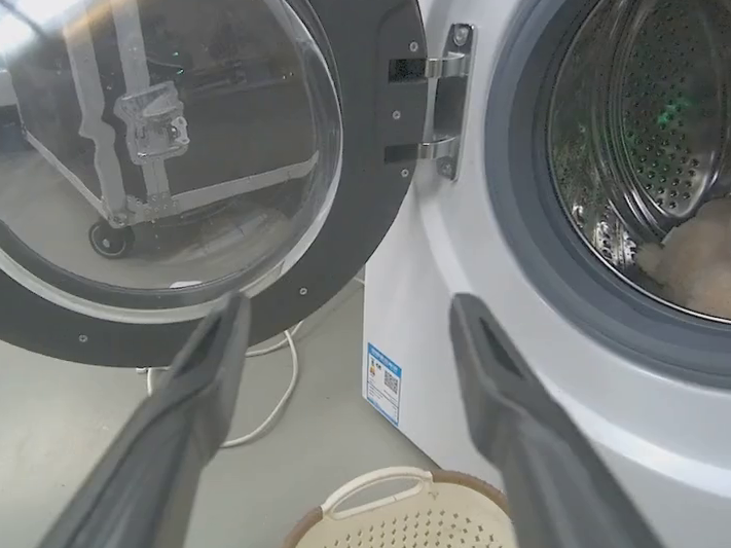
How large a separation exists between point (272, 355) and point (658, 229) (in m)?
0.631

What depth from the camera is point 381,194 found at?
484mm

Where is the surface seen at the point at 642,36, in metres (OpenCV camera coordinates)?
(0.368, -0.317, 0.685)

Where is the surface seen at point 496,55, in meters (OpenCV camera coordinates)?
(0.111, -0.188, 0.439)

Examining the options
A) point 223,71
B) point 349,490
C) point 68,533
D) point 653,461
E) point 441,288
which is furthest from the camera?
point 441,288

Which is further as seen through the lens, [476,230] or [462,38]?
[476,230]

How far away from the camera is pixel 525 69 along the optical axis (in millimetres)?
420

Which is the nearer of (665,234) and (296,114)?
(296,114)

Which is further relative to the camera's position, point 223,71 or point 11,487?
point 11,487

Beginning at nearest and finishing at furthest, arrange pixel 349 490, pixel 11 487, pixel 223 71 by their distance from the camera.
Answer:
pixel 223 71, pixel 349 490, pixel 11 487

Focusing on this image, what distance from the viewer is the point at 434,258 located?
54.6 centimetres

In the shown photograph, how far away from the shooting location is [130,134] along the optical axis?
0.327 meters

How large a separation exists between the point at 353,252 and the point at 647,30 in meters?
0.519

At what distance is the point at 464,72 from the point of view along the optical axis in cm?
45.9

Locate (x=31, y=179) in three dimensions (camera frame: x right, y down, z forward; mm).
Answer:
(-228, -65, 328)

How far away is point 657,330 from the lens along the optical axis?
0.418 metres

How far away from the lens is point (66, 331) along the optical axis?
42.9 cm

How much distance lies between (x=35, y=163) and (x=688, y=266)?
0.625 metres

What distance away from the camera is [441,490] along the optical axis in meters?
0.512

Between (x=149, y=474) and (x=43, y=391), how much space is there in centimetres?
90.5

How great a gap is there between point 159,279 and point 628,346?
0.379 metres

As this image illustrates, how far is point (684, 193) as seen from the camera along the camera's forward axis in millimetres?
704

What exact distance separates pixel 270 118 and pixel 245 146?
1.03 inches
